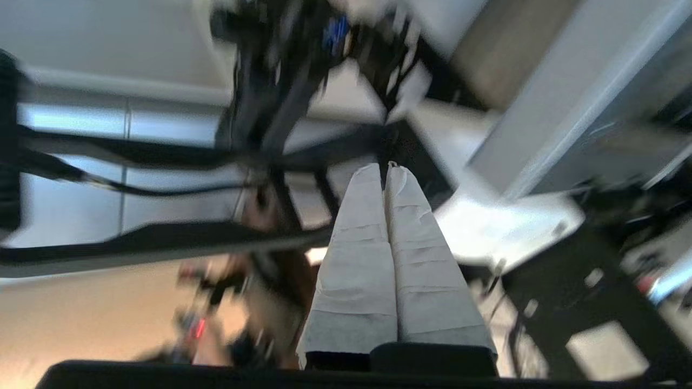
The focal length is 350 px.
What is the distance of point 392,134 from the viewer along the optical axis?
343mm

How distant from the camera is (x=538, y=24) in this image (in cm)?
99.1

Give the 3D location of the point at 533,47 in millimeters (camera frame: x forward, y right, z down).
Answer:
(1011, 552, -434)

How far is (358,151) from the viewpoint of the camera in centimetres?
33.8

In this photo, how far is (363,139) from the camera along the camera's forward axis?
1.107 feet

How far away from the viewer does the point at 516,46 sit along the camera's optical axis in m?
1.053

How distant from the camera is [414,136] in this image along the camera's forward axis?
327 millimetres

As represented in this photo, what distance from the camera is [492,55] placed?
1.118 m

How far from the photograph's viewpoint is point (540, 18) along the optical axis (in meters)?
0.984

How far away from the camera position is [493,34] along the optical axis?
110.4 centimetres
